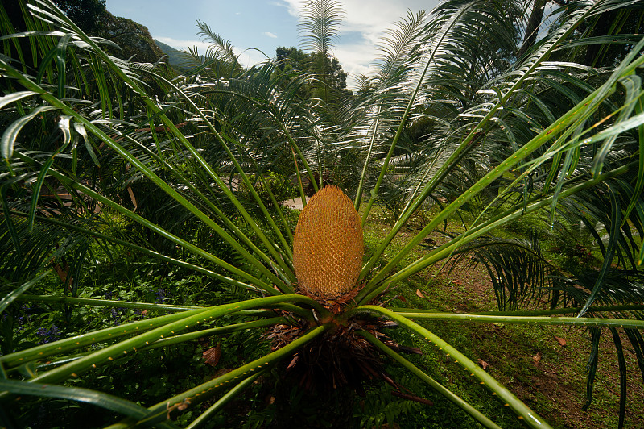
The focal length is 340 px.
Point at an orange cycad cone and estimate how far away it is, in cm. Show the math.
Location: (328, 244)
Edge pixels: (325, 296), (331, 185)
Size in pixels = √((331 - 325)² + (296 - 185)²) = 111 px
True size ≈ 40.0 cm
Distance = focal length × true size / size in pixels = 340 × 40.0 / 111 = 122.5 cm
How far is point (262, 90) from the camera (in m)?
1.700
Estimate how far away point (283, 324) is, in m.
1.272
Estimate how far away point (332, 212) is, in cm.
117.5
